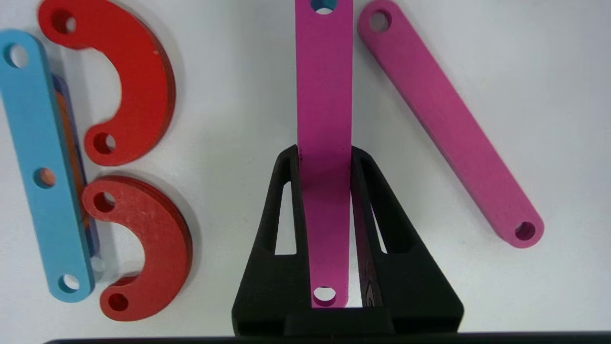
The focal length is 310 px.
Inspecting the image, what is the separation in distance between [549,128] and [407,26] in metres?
0.078

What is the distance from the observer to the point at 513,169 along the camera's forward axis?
13.8 centimetres

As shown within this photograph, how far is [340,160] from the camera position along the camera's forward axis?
0.117 metres

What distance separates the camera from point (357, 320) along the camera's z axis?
0.059 m

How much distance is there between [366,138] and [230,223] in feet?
0.245

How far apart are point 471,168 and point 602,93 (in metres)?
0.064

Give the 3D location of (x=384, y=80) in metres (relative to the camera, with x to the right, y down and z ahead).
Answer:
(0.035, -0.038, 0.132)

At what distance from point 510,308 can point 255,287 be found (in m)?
0.145

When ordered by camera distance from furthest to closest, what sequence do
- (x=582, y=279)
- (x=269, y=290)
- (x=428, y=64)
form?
1. (x=582, y=279)
2. (x=428, y=64)
3. (x=269, y=290)

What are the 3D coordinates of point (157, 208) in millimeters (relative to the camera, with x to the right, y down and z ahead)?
(-65, 17, 138)

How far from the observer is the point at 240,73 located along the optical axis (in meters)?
0.133

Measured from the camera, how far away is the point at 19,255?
0.502 feet

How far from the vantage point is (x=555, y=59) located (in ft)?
0.423

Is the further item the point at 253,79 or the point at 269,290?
the point at 253,79

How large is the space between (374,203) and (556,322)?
127 mm

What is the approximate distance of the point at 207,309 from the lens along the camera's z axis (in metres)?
0.155

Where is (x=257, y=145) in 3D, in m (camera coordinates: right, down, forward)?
(-0.020, -0.011, 0.139)

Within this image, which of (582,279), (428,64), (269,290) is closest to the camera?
(269,290)

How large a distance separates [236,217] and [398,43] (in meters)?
0.104

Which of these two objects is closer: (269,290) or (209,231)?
(269,290)

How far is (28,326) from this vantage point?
0.160 meters

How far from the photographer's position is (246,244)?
14.8cm
